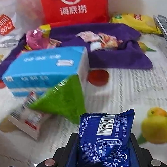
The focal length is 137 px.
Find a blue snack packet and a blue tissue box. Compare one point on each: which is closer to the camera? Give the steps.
Blue snack packet: pixel (107, 140), depth ≈ 10.3 cm
Blue tissue box: pixel (46, 69), depth ≈ 20.1 cm
Comparison: 10.3 < 20.1
Closer: blue snack packet
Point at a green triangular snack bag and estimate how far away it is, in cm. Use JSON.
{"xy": [64, 100], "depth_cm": 17.5}
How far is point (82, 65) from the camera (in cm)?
22.1
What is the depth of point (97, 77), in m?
0.267
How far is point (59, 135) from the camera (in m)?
0.185
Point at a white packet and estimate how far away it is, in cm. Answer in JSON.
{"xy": [29, 117], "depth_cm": 18.1}
